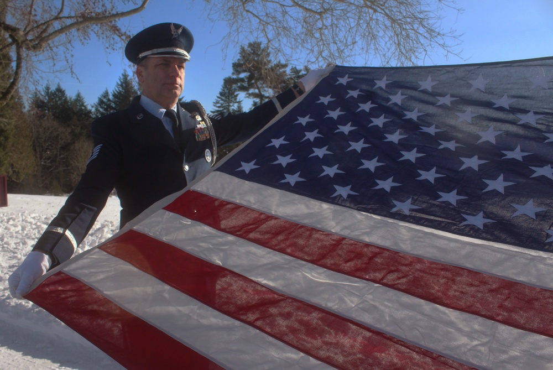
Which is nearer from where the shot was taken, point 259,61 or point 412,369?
point 412,369

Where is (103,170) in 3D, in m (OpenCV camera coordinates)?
(-0.77, -0.06, 1.96)

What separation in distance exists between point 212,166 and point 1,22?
23.4 ft

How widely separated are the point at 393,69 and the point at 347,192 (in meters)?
0.98

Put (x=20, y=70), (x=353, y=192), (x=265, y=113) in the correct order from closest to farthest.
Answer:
(x=353, y=192)
(x=265, y=113)
(x=20, y=70)

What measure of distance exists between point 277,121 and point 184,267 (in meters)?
1.00

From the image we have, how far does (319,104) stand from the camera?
249 centimetres

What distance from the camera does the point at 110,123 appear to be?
217 centimetres

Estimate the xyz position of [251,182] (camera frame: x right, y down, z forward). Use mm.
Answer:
(-123, -11, 2168)

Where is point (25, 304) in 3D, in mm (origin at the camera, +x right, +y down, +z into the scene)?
(-2451, 1165, 4320)

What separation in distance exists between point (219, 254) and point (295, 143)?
72cm

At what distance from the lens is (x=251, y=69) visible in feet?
29.5

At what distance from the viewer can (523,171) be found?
70.0 inches

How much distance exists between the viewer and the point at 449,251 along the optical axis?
1.66 metres

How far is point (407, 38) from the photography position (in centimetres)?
748

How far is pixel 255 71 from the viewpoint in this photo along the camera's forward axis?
30.0 feet

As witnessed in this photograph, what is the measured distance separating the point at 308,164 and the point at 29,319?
11.1 feet

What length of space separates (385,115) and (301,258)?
931 mm

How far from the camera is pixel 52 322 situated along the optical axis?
13.2 ft

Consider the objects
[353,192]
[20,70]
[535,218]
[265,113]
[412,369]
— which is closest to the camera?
[412,369]

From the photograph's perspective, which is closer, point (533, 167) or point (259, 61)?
point (533, 167)

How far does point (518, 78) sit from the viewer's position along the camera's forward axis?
2113 mm

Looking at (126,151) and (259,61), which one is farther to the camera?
(259,61)
